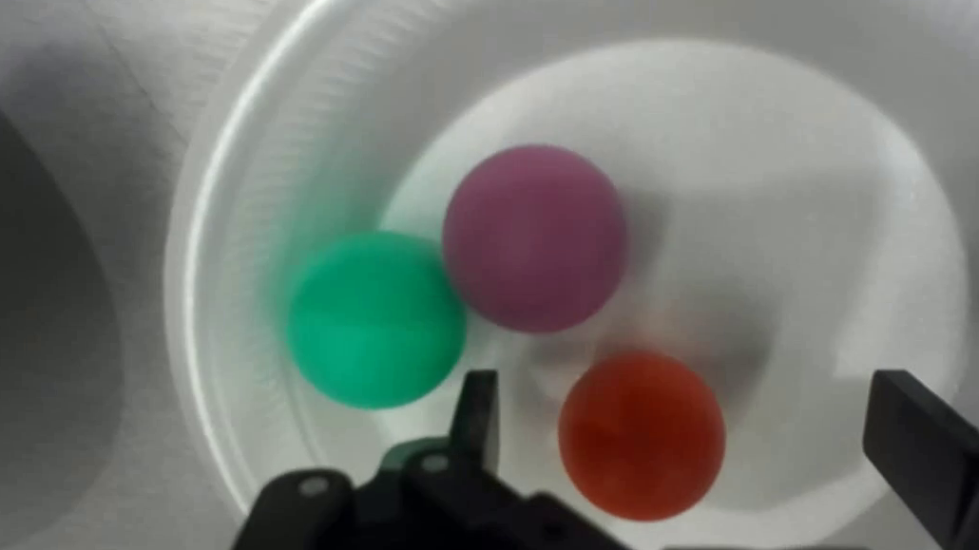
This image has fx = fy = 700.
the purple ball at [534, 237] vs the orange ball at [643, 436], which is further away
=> The orange ball.
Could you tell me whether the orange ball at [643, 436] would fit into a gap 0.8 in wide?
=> No.
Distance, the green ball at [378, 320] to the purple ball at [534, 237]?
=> 1.6 in.
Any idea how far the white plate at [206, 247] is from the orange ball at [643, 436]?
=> 4.3 in.
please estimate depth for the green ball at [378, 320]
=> 6.1 in.
